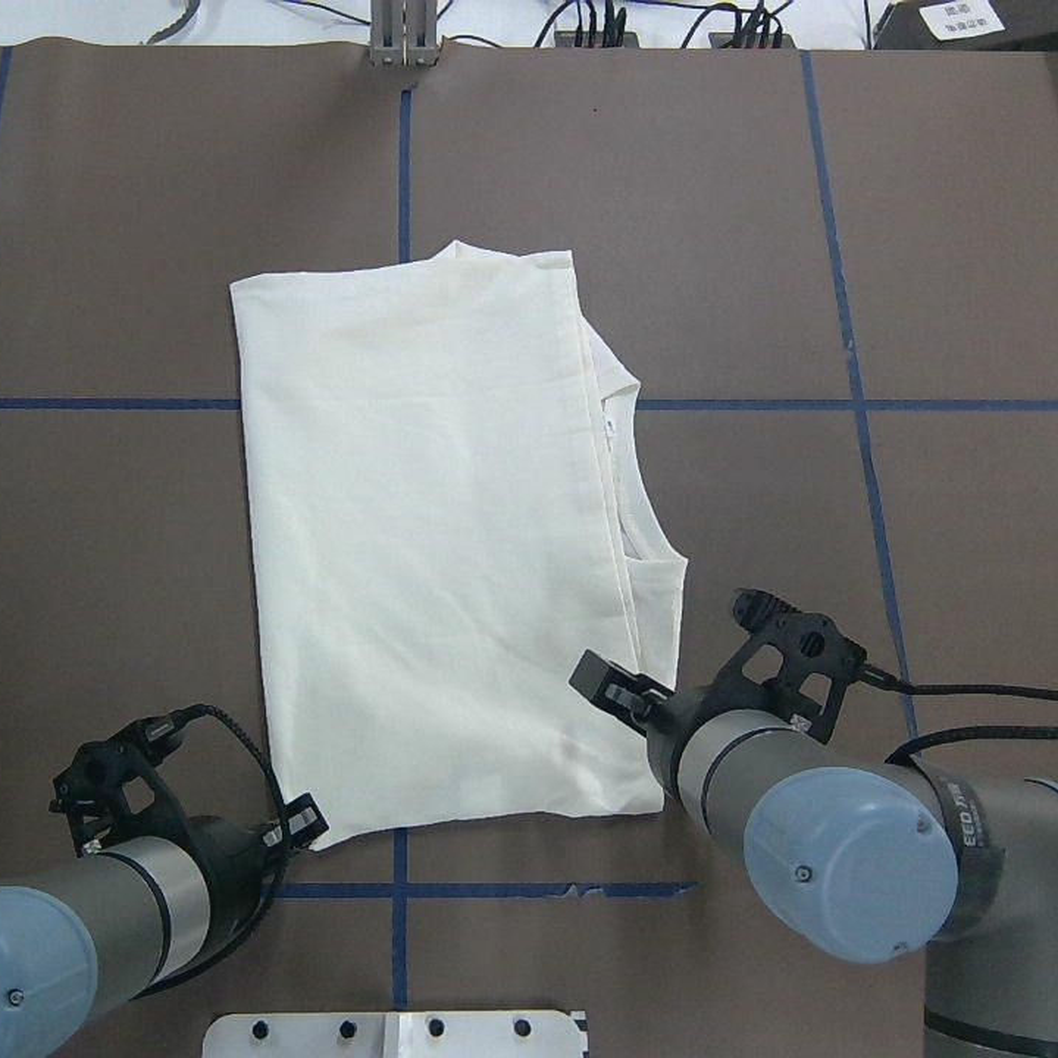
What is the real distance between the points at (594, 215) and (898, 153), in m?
0.305
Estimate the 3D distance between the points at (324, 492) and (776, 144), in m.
0.566
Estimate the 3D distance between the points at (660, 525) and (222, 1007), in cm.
49.8
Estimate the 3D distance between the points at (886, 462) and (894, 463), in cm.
0.6
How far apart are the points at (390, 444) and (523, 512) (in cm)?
12.7
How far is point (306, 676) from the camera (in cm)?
79.9
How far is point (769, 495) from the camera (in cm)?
87.0
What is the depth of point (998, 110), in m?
1.024
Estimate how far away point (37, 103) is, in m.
1.004
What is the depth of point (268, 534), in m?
0.836
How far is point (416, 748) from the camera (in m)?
0.770
